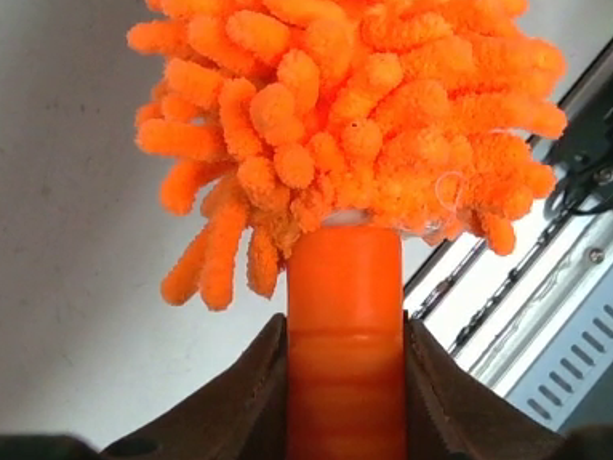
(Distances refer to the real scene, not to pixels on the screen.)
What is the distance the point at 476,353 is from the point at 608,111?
17.4 cm

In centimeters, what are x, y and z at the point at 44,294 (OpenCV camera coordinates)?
(-15.7, 3.9, 38.8)

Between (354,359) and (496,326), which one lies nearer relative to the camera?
(354,359)

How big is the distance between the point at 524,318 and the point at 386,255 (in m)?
0.29

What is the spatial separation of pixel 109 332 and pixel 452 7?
0.33 meters

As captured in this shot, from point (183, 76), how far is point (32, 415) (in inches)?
12.98

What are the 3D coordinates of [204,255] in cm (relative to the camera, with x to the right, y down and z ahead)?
(-2.1, 0.5, 13.0)

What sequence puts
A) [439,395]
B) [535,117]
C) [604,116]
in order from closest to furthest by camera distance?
[439,395]
[535,117]
[604,116]

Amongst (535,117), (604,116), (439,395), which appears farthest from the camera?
(604,116)

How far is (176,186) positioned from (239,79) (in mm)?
28

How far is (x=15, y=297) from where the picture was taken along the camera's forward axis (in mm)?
388

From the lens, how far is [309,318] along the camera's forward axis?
12.1 cm

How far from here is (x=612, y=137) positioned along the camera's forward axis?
380 mm

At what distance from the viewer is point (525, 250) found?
0.39m

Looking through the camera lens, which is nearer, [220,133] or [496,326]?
[220,133]

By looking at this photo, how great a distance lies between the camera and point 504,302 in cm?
38.7

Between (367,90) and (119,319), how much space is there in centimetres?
31.2

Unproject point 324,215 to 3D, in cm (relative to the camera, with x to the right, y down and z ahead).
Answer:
(0.3, -0.3, 11.8)

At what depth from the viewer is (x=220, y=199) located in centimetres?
12.8

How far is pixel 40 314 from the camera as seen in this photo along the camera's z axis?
15.26 inches

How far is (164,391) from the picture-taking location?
15.14 inches

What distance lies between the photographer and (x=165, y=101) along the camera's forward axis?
12.6cm
